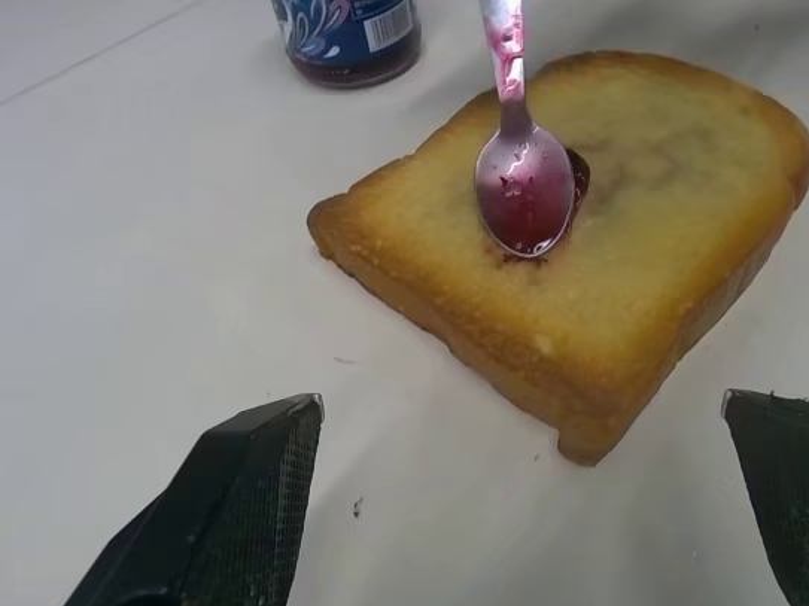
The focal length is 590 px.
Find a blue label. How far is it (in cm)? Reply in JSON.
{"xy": [332, 33], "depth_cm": 21.7}
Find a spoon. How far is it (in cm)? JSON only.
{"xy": [525, 185], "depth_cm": 15.0}
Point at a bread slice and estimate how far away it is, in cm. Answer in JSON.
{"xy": [700, 163], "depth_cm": 17.0}
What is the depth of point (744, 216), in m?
0.157
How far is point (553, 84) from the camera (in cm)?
19.7
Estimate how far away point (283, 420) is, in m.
0.086
